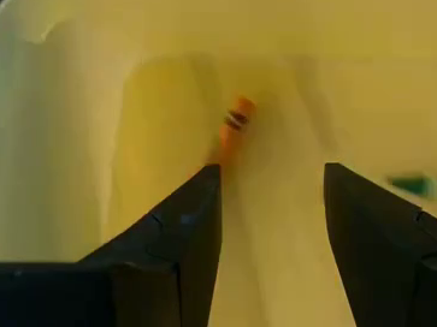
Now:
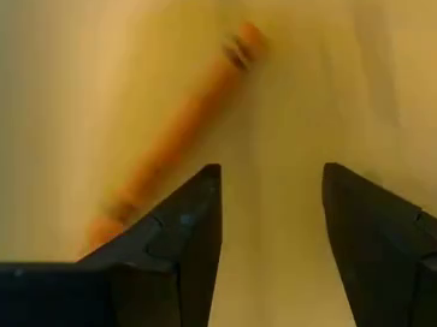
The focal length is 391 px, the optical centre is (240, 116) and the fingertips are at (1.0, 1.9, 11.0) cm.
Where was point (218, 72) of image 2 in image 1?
[225, 138]
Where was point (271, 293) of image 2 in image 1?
[266, 292]
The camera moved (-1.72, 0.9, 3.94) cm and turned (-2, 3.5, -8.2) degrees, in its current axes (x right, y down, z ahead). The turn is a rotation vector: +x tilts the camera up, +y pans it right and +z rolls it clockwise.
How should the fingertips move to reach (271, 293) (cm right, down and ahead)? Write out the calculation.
Same point in image 1: (266, 292)
Lens distortion: small
Without the rotation = (266, 292) rotated by (2, -3.5, 8.2) degrees = (218, 276)
Shift in x = 218 - 271 = -53 px
Pixels from centre = 218 - 240 = -22 px
Depth = (focal length × move right - pixels from centre × move ahead) / shift = (391 × (-1.72) - (-22) × 3.94) / (-53) = (-672.52 - (-86.68)) / (-53) = -585.84 / (-53) = 11.1 cm
Right of the camera = (x - centre x) × depth / focal length = (271 - 240) × 11.1 / 391 = 0.9 cm
Down from the camera = (y - centre y) × depth / focal length = (293 - 116) × 11.1 / 391 = 5.0 cm
Offset = (right, down, depth) - fingertips = (0.9, 5.0, 11.1) - (1.0, 1.9, 11.0) = (-0.1, 3.1, 0.1) cm
Would closing now pinch that exact spot? no
